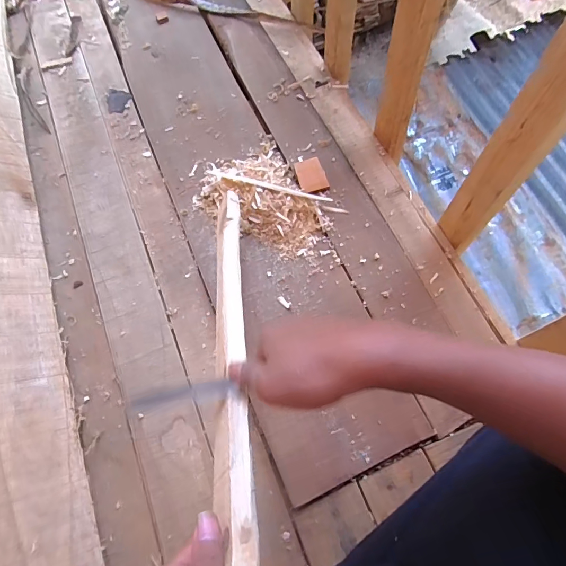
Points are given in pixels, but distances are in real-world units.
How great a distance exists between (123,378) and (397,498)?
14.77 inches

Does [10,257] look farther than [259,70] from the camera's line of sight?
No

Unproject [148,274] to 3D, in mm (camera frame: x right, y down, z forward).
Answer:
(-202, -13, 589)

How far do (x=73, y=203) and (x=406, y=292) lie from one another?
54.4 cm

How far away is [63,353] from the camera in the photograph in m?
0.527

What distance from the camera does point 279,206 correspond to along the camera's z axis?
1.963 ft

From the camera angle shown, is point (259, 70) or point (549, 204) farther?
point (549, 204)

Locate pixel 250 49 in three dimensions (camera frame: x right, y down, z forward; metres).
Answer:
(-0.065, -0.462, 0.775)

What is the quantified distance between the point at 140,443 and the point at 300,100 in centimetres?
61.6

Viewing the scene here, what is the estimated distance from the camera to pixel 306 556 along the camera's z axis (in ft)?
1.465

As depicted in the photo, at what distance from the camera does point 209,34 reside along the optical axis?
798mm

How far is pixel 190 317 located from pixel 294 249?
0.182m

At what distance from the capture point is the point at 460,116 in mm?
1226

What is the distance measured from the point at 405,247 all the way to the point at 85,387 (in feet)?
1.617

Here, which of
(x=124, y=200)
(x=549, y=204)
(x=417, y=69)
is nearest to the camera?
(x=417, y=69)

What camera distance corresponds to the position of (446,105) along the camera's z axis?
4.015 ft

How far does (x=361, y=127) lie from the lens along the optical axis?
696 mm

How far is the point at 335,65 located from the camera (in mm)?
726

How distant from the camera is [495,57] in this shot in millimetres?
1377

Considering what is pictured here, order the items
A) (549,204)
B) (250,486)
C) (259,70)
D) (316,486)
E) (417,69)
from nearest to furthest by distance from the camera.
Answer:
(250,486), (316,486), (417,69), (259,70), (549,204)

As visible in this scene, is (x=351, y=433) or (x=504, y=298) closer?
(x=351, y=433)

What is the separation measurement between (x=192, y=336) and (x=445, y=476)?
351mm

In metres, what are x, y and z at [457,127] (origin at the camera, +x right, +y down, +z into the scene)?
(0.536, -0.479, 1.204)
